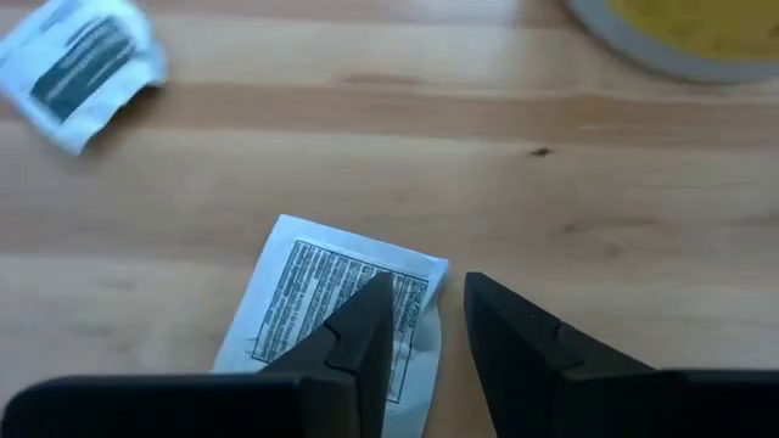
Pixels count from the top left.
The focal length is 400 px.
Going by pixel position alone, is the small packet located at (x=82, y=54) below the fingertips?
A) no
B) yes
A
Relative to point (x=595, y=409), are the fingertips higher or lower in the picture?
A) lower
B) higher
B
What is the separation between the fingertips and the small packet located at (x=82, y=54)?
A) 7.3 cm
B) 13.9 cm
B
